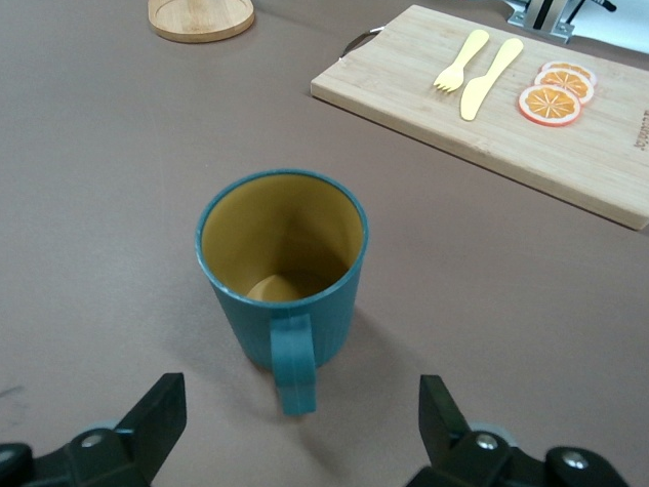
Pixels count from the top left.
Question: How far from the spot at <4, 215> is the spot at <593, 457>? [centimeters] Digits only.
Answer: 40.0

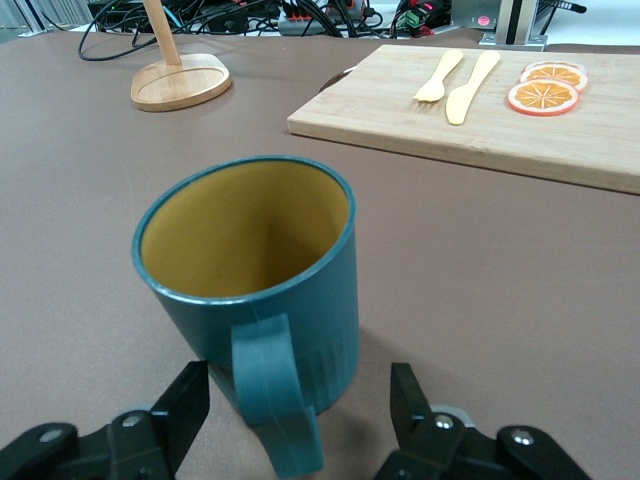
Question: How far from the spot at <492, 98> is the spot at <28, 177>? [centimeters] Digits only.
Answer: 47.8

